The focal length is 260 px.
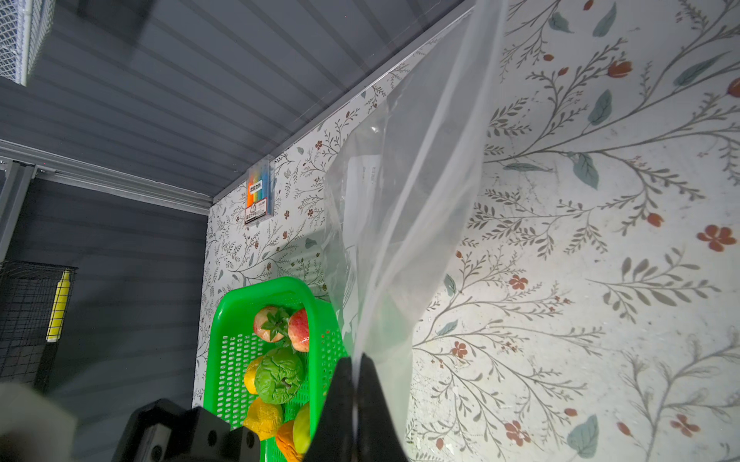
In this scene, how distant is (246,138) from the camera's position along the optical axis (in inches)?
23.91

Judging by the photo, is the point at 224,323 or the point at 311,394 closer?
the point at 311,394

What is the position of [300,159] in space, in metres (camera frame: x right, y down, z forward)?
(-0.117, -0.127, 0.536)

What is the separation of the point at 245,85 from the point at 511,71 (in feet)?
1.390

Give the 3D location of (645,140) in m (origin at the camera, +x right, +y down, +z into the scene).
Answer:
(0.240, -0.065, 0.216)

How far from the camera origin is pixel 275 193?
1.882 ft

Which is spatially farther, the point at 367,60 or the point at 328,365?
the point at 367,60

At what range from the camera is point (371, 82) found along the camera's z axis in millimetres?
440

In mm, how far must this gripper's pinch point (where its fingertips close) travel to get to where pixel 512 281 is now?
226

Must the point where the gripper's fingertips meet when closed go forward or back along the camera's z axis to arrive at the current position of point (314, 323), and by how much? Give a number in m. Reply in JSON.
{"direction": "forward", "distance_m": 0.198}

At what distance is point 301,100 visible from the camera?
51.7cm

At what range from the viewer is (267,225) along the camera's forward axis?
1.873ft

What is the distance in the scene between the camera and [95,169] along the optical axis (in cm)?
63.7

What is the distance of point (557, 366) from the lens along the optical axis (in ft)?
0.741

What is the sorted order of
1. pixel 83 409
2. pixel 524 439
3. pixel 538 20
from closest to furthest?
pixel 524 439 → pixel 538 20 → pixel 83 409

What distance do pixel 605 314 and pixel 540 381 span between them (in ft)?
0.249

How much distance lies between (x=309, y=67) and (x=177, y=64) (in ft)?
0.696

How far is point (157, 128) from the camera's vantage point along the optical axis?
1.788 ft

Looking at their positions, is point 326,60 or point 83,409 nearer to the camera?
point 326,60

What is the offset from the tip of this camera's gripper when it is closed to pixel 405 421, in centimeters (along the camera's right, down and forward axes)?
(5.7, 16.0, 20.1)

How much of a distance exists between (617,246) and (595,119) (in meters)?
0.110

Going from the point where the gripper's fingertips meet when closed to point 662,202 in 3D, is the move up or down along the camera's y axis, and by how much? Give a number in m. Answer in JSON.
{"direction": "up", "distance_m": 0.067}

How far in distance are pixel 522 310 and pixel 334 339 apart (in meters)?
0.213

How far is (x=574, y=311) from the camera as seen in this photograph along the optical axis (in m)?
0.225

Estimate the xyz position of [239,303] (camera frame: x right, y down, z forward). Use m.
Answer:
(-0.194, 0.121, 0.430)

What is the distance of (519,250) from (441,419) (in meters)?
0.187

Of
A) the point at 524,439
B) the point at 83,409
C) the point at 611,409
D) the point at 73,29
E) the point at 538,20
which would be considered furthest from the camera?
the point at 83,409
